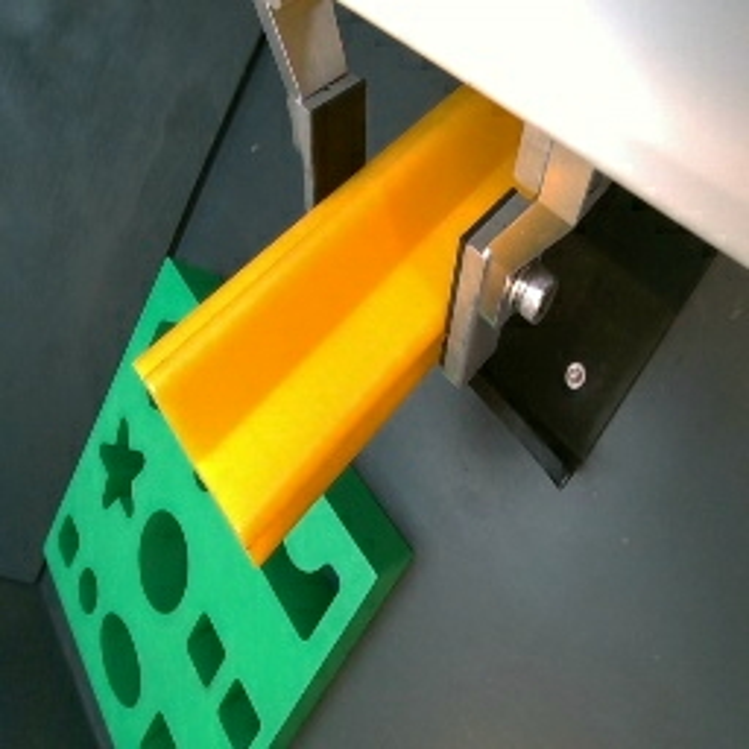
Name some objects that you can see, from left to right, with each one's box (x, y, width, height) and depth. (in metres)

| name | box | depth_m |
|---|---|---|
| green shape sorting board | [47, 260, 363, 489] | 0.303 |
| black metal bracket | [471, 187, 243, 299] | 0.229 |

